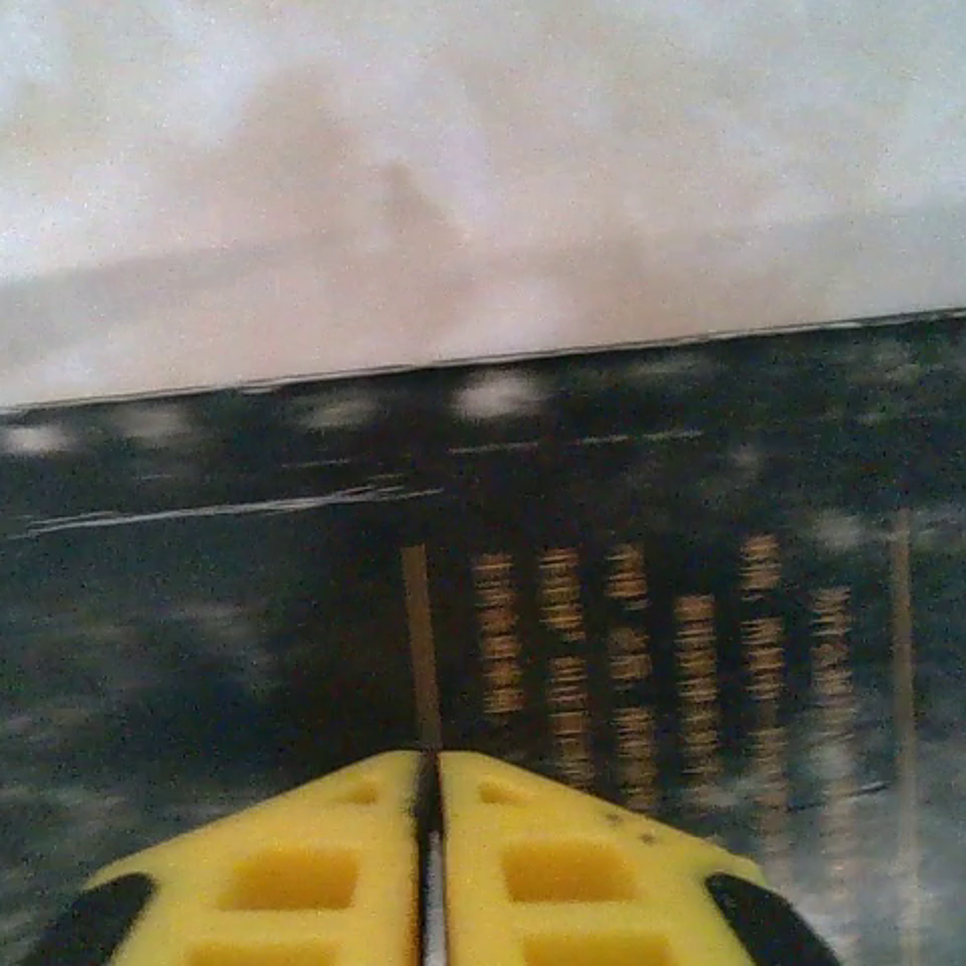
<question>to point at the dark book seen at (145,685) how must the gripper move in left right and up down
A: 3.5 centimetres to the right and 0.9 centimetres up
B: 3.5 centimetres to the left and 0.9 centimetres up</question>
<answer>B</answer>
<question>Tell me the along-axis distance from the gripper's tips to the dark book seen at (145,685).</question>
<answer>0.8 centimetres</answer>
